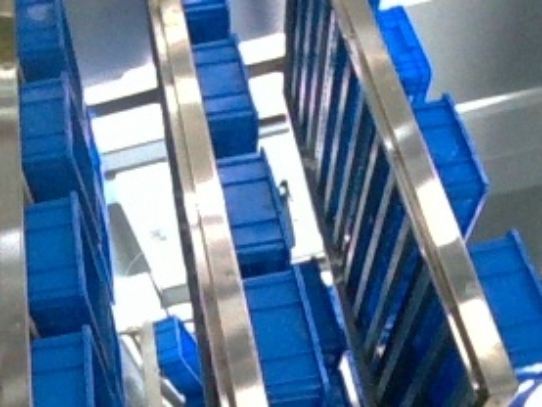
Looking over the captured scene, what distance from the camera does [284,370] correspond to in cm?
179.8

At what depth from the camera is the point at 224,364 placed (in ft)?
5.92

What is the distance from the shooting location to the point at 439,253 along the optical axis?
190.6 centimetres

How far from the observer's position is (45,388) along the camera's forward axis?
1.85 meters
